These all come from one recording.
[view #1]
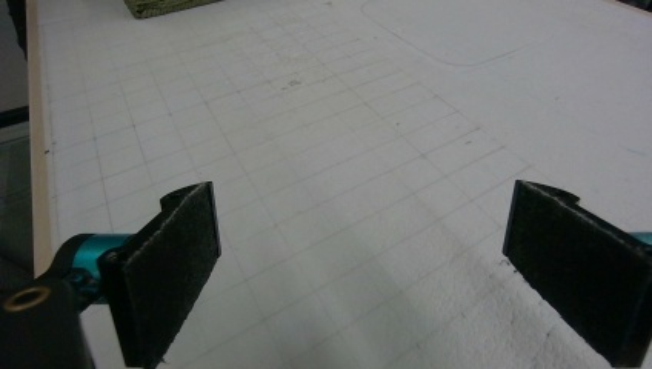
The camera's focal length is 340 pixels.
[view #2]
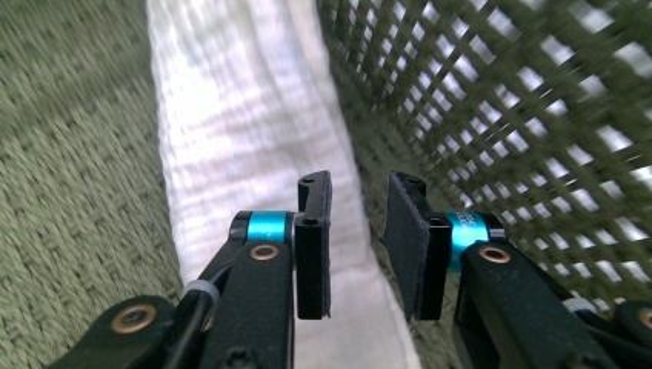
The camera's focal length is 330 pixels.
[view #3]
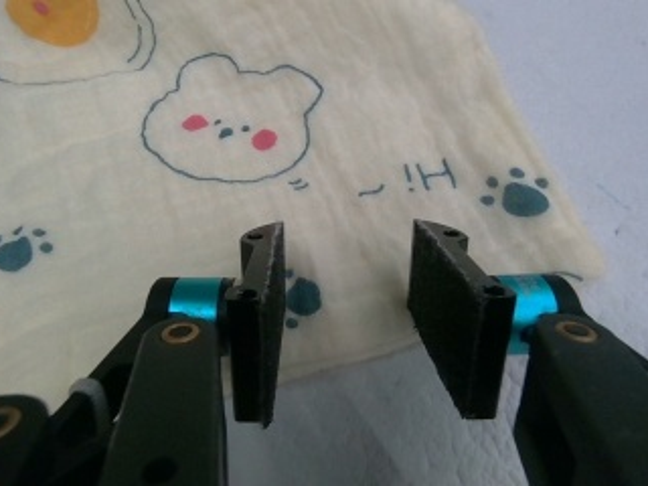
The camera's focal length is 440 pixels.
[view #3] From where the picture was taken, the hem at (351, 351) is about 11cm away.
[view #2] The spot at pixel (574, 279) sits 12cm from the camera.
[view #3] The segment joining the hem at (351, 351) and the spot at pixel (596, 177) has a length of 8cm.
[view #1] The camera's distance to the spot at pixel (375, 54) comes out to 27cm.
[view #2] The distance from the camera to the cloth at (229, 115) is 13cm.
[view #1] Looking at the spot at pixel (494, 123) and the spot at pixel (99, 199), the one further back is the spot at pixel (494, 123).
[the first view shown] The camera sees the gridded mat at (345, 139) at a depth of 21cm.
